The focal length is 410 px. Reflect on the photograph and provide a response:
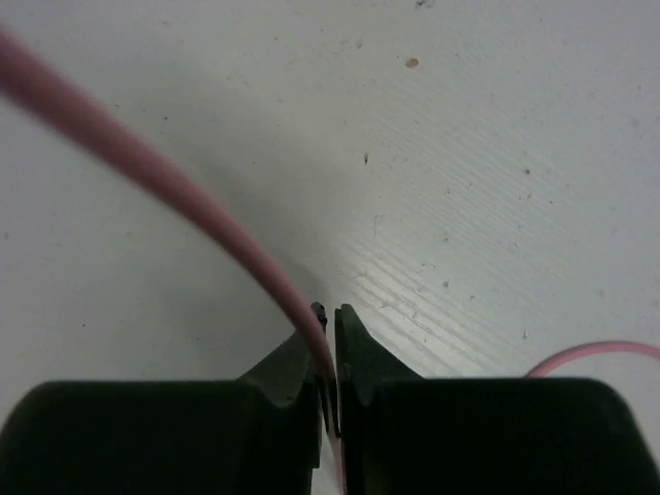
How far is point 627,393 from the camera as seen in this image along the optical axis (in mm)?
185

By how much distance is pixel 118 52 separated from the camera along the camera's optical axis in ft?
0.548

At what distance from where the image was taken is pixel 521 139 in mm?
180

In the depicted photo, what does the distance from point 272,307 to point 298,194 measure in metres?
0.050

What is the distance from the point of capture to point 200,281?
0.171 m

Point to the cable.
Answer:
(175, 196)

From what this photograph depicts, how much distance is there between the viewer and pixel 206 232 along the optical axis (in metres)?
0.171

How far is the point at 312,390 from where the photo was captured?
2.87 inches

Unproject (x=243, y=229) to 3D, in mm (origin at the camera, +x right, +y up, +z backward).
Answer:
(-39, 9, -172)

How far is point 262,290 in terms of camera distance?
17.3 cm

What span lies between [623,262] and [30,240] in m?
0.259

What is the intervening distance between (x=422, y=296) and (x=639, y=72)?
0.472 ft

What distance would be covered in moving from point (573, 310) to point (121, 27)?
9.14 inches

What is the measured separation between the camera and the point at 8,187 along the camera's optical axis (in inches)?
6.49

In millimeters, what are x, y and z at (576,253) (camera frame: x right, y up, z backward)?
(110, -1, -182)
